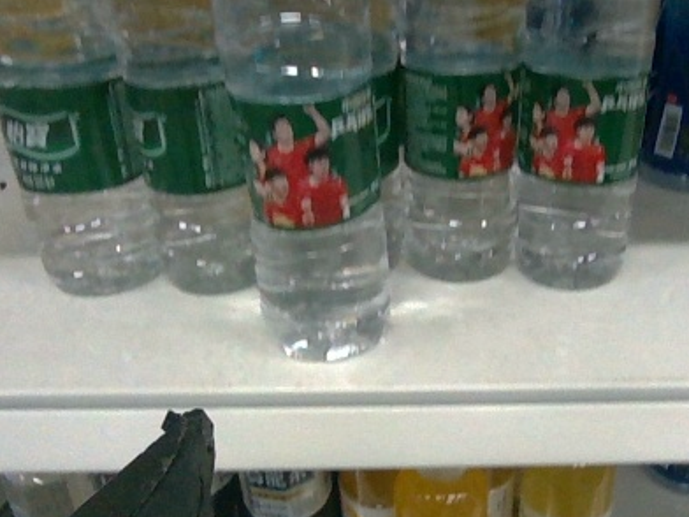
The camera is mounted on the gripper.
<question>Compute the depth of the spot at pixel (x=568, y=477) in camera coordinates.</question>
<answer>About 44.4 cm</answer>
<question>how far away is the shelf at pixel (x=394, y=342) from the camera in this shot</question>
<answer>About 33.9 cm</answer>
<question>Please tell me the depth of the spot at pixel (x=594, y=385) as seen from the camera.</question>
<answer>About 29.8 cm</answer>
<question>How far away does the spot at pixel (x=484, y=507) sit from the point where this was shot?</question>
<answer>About 43.8 cm</answer>
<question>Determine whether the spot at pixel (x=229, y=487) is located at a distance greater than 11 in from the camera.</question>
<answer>Yes</answer>
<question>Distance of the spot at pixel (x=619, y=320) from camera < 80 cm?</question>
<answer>Yes</answer>
